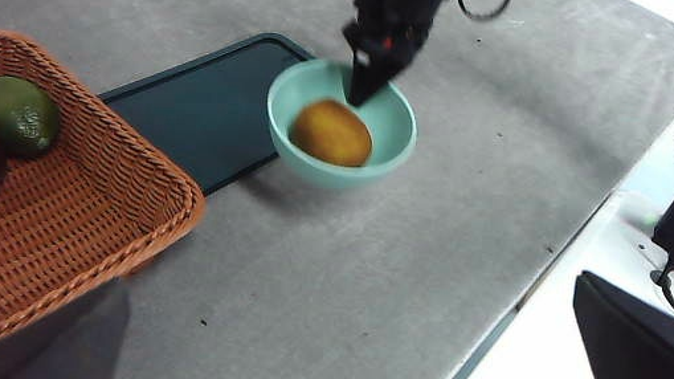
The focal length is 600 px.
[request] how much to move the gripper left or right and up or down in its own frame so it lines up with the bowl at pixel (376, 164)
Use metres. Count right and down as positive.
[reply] (+0.018, +0.125)
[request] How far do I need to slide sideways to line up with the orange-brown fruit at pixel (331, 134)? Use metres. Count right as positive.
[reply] -0.021
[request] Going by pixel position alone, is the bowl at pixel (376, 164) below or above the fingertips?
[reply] above
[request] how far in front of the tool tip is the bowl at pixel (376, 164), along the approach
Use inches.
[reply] 14.7
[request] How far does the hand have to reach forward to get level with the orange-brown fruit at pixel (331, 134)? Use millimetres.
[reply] 382
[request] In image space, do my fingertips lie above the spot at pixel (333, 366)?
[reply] yes
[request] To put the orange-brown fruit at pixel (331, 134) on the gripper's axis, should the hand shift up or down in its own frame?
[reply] down
